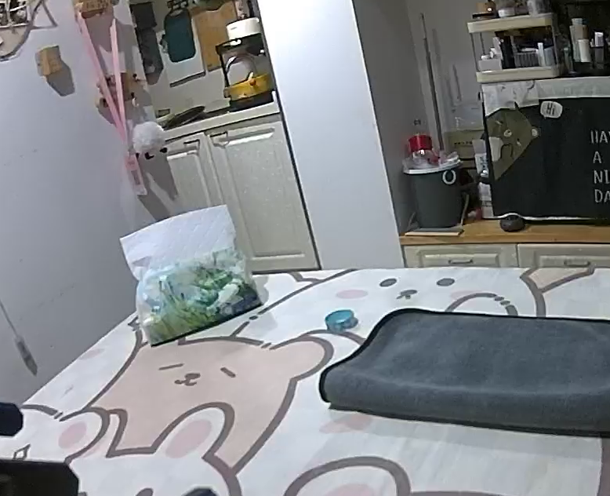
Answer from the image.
Query: How far does point column 476, row 159 lie from the point of view of this shot? Roughly is fine.
Result: 2474 mm
Query: What's the straight distance from point column 45, row 418 over to point column 476, row 159? Roughly is fine.
Result: 2158 mm
Query: How far from point column 470, row 133 is point column 212, row 190? Roughly is fine.
Result: 1297 mm
Query: Please estimate how far point column 192, row 330 lies from point column 13, row 454. Roughly is fine.
Result: 314 mm
Query: How much further away from here is point column 470, row 133 than point column 45, row 418? Roughly is fine.
Result: 1928 mm
Query: Compute the depth of point column 212, row 190 in camera coordinates. Roughly is fine.
Result: 2967 mm
Query: What depth would a depth sensor at the camera report for point column 13, row 454? Roughly is fine.
Result: 656 mm
Query: How far into the scene is point column 192, row 330, counting from the camera? Roughly is fine.
Result: 837 mm
